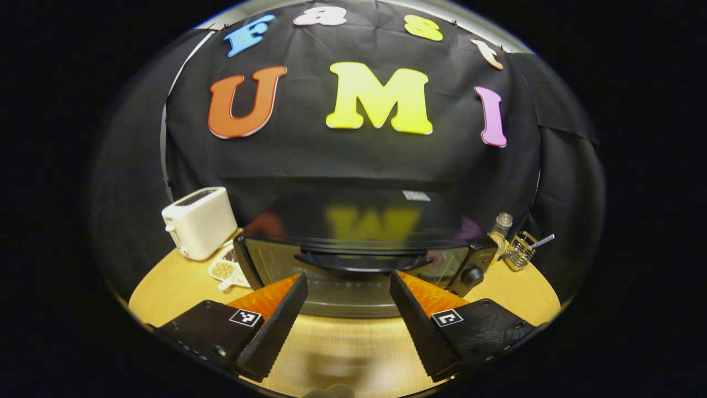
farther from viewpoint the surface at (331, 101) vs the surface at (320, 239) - The surface at (331, 101).
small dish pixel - (223, 270)
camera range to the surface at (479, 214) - 55.7 centimeters.
